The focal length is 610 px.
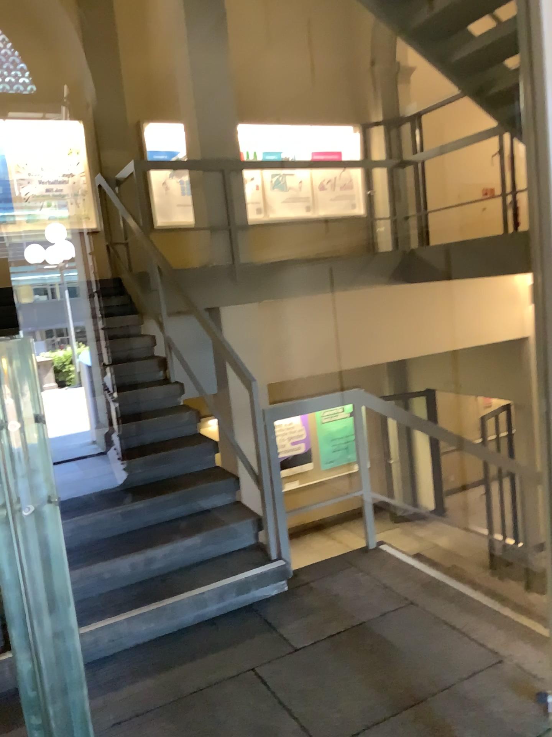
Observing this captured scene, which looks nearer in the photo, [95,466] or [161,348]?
[95,466]

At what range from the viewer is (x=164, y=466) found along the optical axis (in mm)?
3637

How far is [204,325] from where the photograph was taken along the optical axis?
11.7ft

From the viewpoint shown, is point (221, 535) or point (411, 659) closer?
point (411, 659)

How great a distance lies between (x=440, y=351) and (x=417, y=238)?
1.71 feet

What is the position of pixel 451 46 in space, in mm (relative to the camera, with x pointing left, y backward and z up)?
(-732, -2527, 1301)

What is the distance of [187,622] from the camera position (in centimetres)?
292

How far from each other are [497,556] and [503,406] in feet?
2.26

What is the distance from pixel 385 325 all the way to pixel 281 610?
1501 millimetres

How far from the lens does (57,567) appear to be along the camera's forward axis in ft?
3.06

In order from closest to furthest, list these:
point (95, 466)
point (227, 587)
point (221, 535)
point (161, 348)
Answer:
point (227, 587), point (221, 535), point (95, 466), point (161, 348)

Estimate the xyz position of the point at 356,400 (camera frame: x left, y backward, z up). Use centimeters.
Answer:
(-45, -333, -22)

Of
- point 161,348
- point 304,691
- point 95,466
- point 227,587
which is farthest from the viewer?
point 161,348

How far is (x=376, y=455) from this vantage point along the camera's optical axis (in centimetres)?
341

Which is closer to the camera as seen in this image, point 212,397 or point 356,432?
point 356,432

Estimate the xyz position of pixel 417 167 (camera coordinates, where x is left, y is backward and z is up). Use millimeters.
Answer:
(-654, -2807, 889)

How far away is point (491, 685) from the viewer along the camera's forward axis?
2297 millimetres

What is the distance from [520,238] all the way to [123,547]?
2409mm

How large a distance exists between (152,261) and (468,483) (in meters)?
2.66

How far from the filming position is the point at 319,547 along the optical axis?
11.8 feet

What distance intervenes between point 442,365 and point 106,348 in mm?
2805

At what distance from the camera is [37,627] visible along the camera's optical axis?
37.7 inches

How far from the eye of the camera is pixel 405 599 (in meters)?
3.01
